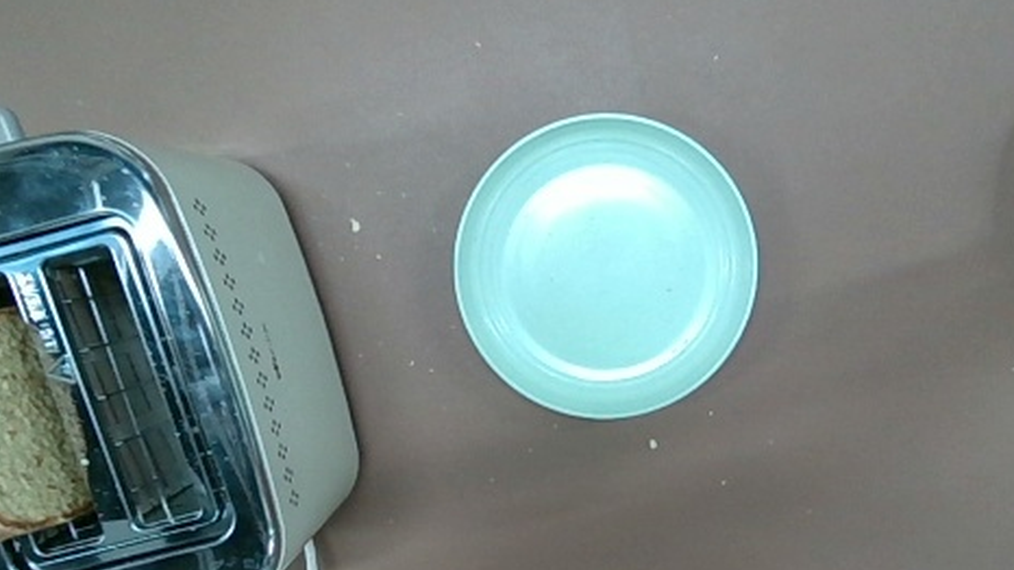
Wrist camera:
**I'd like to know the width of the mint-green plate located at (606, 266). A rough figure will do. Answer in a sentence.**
It's about 8 in across.

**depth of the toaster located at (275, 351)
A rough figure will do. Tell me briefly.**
About 18 in from the camera.

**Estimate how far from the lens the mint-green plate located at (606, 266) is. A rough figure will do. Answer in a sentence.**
It's about 22 in away.

